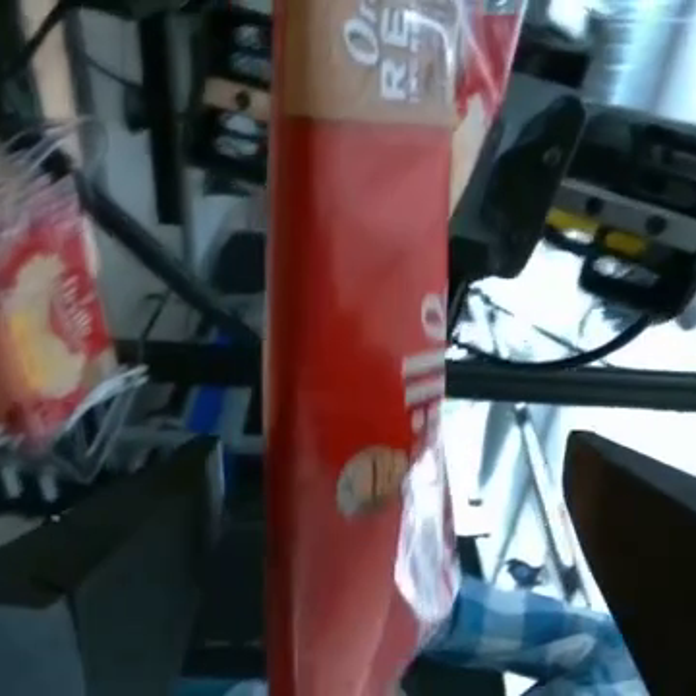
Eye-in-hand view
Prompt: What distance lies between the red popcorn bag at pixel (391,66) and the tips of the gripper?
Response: About 6.4 centimeters

